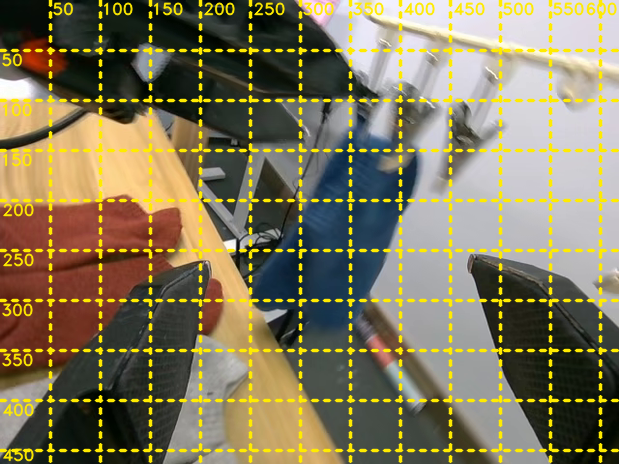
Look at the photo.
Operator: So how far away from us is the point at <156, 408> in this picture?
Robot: About 6.9 cm
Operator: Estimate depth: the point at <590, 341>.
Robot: About 6.2 cm
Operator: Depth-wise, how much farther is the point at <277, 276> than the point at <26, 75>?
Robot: About 16.4 cm
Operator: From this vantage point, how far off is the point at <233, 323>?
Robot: About 31.5 cm
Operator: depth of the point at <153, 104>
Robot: About 13.8 cm
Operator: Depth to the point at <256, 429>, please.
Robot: About 25.9 cm
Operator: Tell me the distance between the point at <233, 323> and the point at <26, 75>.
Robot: About 23.6 cm
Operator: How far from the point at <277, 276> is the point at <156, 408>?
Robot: About 21.1 cm
